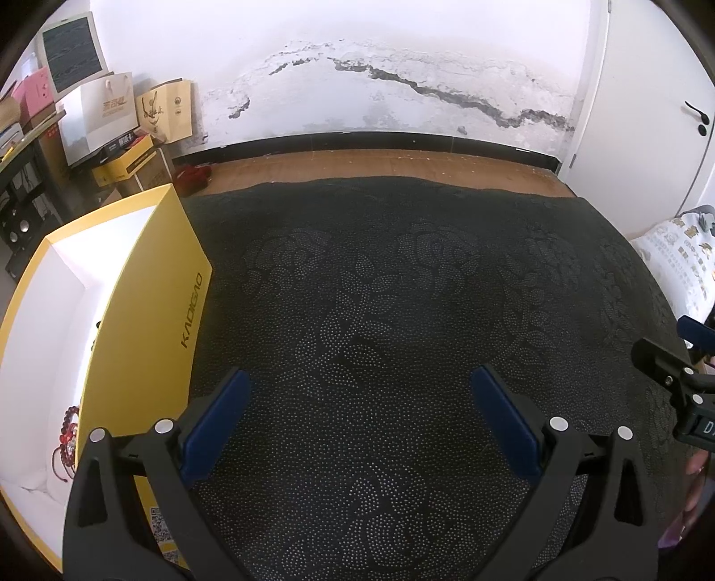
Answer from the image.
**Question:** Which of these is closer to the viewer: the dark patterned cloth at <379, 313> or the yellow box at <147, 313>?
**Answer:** yellow box

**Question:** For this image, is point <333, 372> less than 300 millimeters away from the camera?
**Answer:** Yes

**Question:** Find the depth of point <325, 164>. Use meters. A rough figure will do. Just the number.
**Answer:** 1.28

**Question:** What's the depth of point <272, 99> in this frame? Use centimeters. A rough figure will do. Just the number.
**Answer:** 112

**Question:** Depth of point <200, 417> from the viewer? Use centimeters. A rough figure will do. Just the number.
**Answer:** 7

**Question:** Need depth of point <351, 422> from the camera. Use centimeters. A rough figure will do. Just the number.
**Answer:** 18

